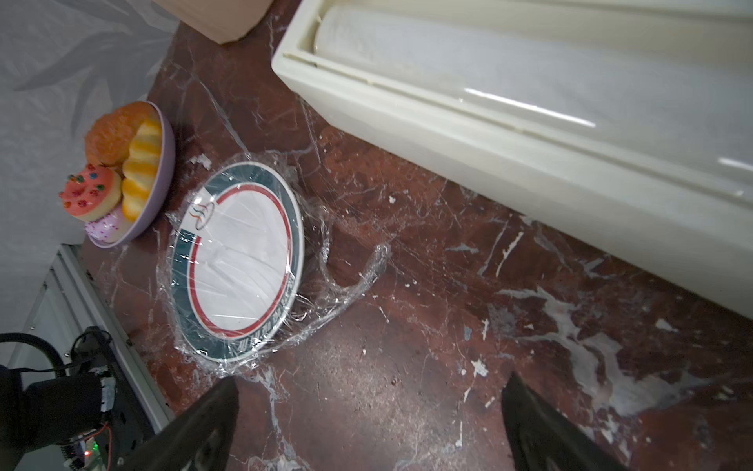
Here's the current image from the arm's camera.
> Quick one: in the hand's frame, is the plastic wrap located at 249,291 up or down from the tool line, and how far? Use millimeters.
Down 72 millimeters.
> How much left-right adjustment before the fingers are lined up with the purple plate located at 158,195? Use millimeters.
Left 265 millimeters.
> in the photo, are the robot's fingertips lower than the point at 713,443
No.
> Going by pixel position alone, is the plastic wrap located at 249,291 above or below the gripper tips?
Above.
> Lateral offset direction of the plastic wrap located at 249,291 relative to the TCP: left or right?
Left.
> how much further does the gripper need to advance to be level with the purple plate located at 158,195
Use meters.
Roughly 0.253 meters.
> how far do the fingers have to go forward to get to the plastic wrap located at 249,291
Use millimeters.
Roughly 145 millimeters.
